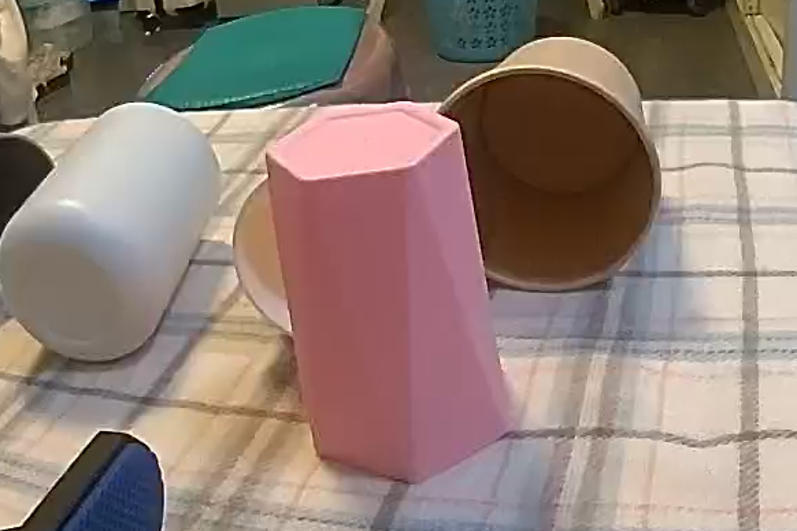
If the pink hexagonal plastic cup at (399, 370) and the white cup at (95, 252) traded places in a tray, with the pink hexagonal plastic cup at (399, 370) moving to where the white cup at (95, 252) is, which way in the image would the pink hexagonal plastic cup at (399, 370) move, right or left?
Answer:
left
If the brown cup at (559, 153) were knocked directly away from the white cup at (95, 252), would it slide toward the left or right edge of the picture?
Answer:
right
Turn the image upside down: which of the white cup at (95, 252) or the pink hexagonal plastic cup at (399, 370) would now appear higher?
Answer:
the pink hexagonal plastic cup
For the slowest grab of the brown cup at (559, 153), should the gripper parked at the left or right edge of the picture be used?
Answer:
left
